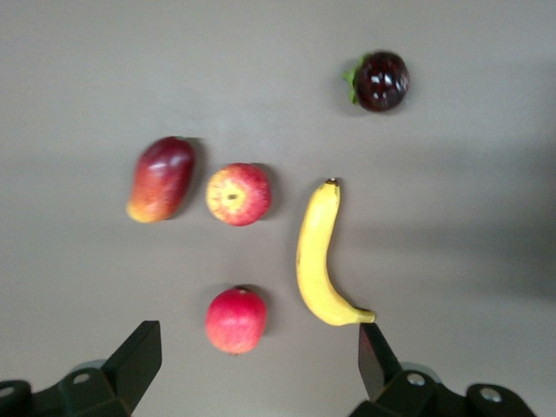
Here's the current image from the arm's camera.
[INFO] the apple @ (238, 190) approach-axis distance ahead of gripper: 21.5 centimeters.
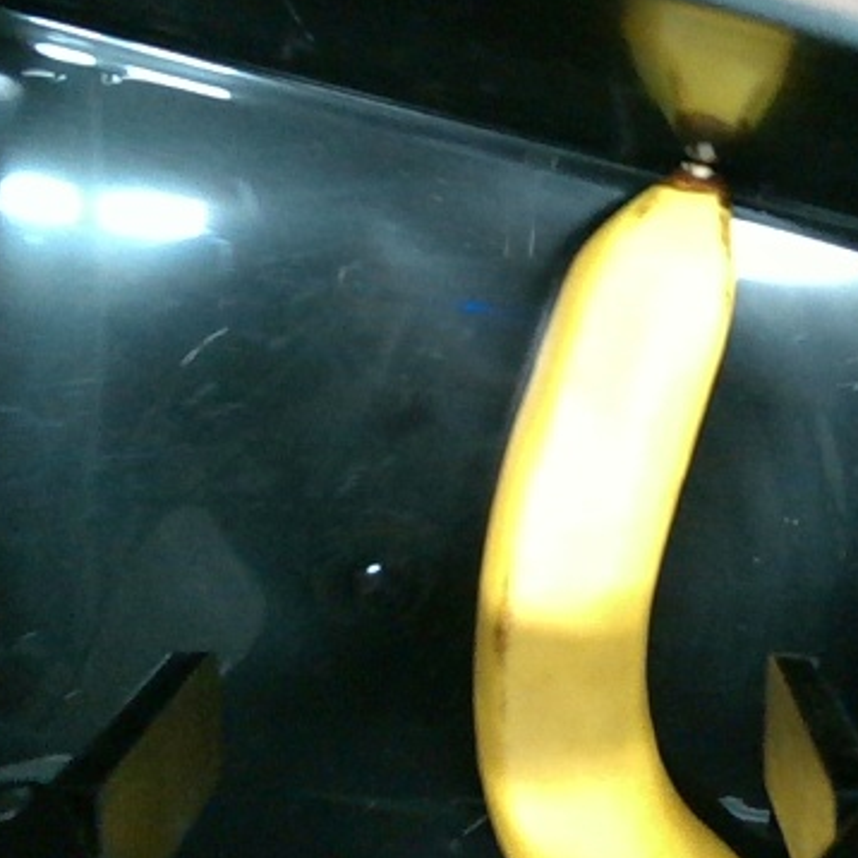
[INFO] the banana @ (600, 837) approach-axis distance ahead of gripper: 2.1 centimeters.
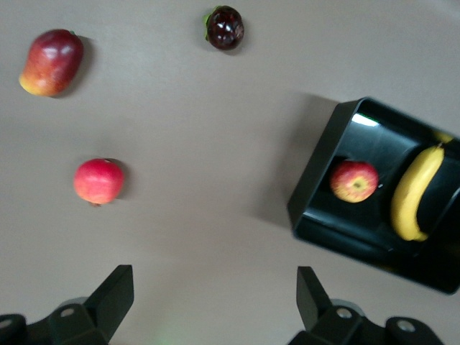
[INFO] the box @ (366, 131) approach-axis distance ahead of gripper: 35.3 centimeters.
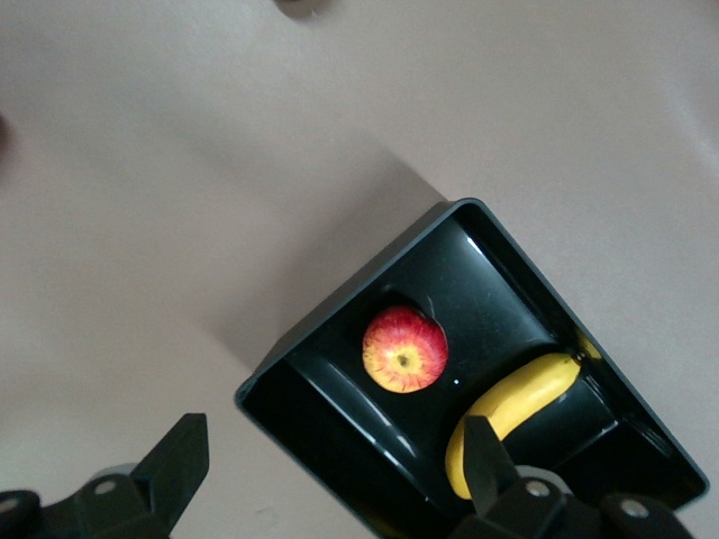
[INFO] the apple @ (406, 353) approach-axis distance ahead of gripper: 19.9 centimeters.
